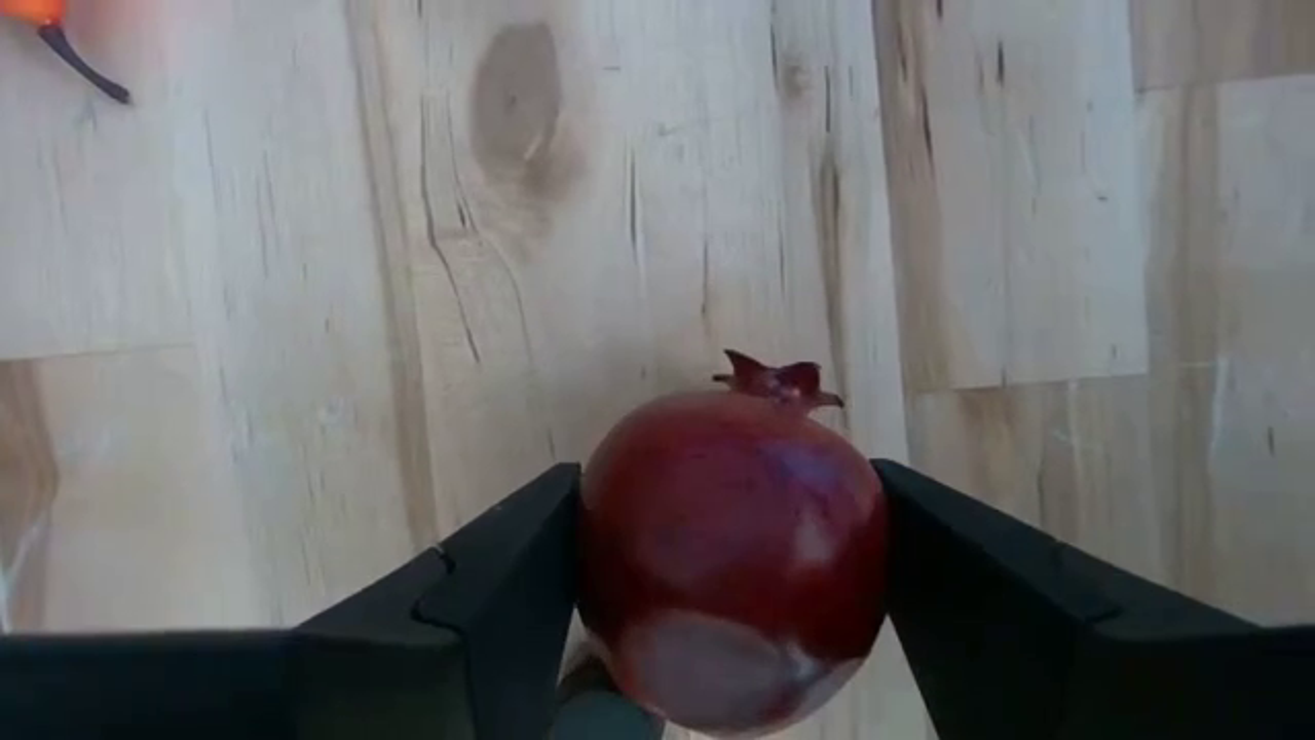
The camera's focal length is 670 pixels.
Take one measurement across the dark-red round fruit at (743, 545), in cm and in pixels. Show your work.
Actual span ≈ 4.0 cm
Endpoints: (579, 533), (888, 556)
Span in pixels = √((888 - 579)² + (556 - 533)²) = 310 px
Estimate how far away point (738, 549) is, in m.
0.078
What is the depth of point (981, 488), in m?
0.120
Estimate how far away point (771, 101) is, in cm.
12.0
